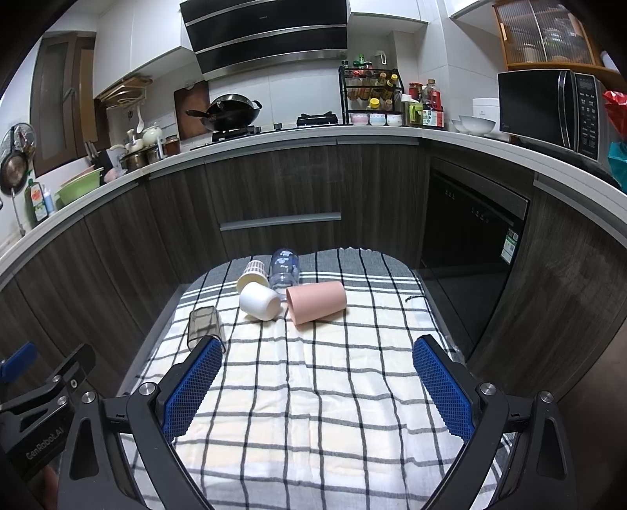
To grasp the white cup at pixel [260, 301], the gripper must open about 8.4 centimetres.
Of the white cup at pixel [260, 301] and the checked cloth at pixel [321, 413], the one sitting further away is the white cup.
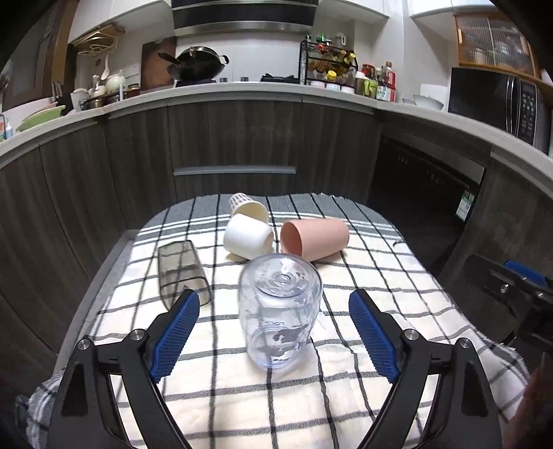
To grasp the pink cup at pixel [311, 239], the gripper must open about 6.4 centimetres.
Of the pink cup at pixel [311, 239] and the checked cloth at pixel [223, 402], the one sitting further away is the pink cup.
